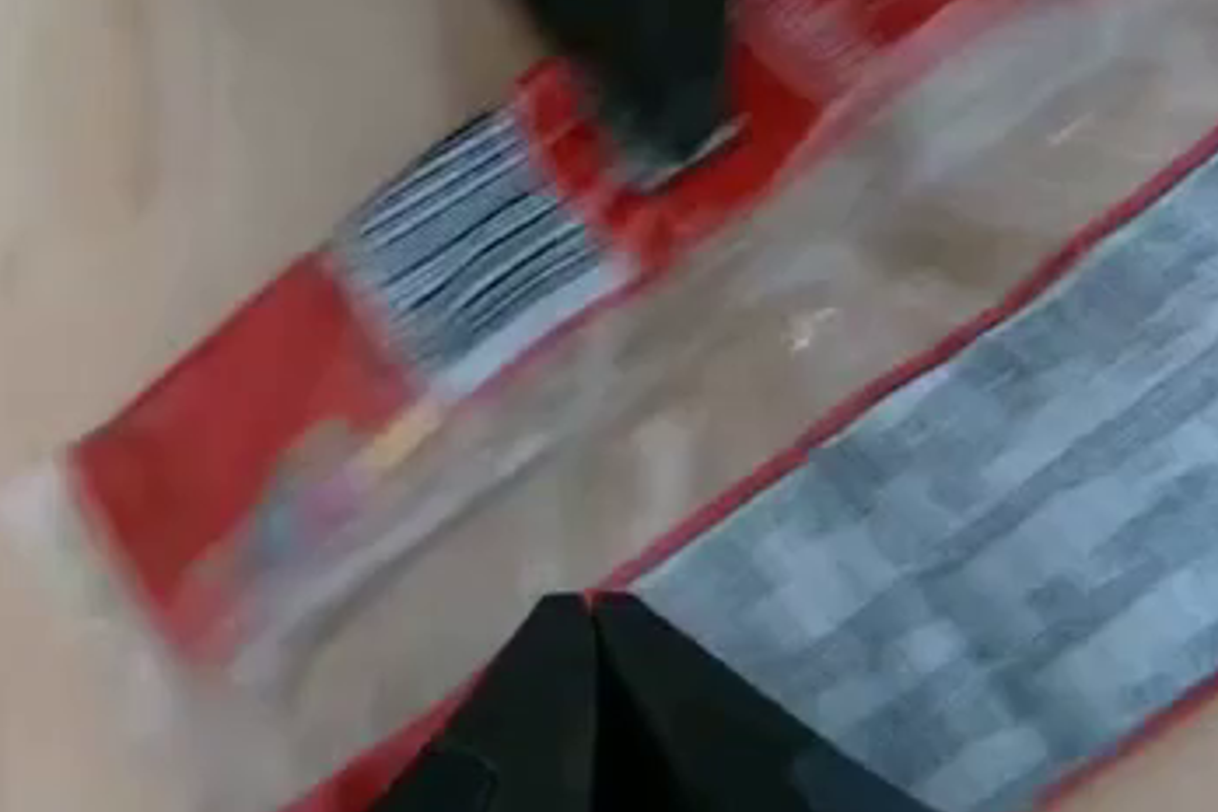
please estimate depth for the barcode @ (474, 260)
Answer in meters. Approx. 0.154 m
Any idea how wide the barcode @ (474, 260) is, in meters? Approx. 0.029 m
